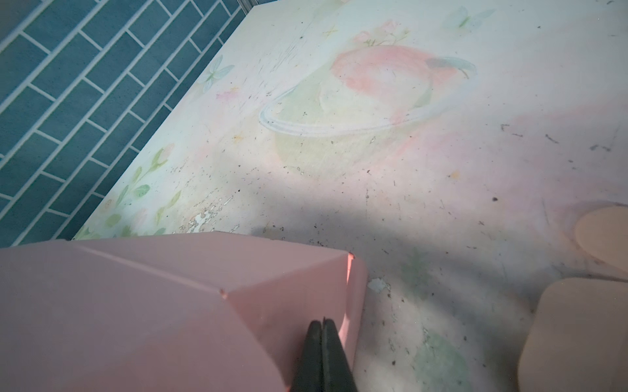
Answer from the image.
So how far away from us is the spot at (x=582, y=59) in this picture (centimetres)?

It's 18.1 centimetres away.

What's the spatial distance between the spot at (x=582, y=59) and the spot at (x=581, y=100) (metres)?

0.042 metres or so.

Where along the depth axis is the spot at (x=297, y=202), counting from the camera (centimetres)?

About 24.4 centimetres.

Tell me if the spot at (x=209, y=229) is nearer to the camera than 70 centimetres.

yep

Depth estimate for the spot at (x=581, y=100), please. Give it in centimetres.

16.9 centimetres or so.

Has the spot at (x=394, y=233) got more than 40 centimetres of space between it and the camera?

nope

